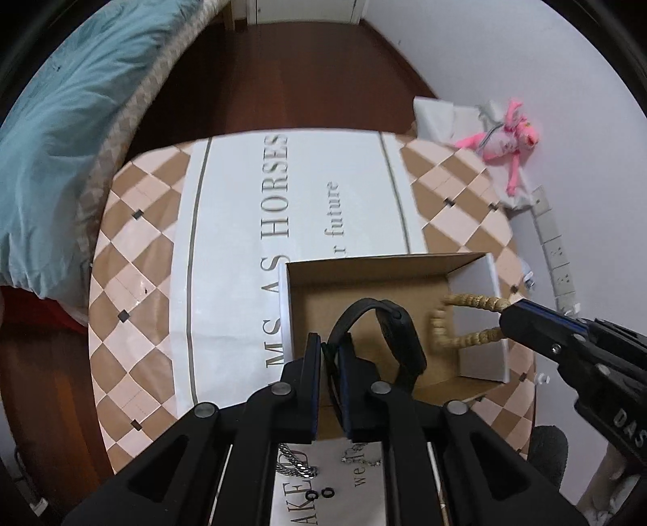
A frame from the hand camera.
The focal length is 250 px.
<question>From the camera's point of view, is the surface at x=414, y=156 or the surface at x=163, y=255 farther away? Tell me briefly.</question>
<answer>My answer is the surface at x=414, y=156.</answer>
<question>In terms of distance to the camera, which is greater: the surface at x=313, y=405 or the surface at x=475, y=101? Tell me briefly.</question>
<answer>It's the surface at x=475, y=101.</answer>
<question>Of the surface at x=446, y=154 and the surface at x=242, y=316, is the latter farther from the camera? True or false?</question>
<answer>False</answer>
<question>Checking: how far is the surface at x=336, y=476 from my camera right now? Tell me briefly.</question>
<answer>About 0.185 m.</answer>
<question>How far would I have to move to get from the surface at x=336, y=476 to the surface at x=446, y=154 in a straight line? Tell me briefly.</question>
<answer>About 0.426 m apart.</answer>
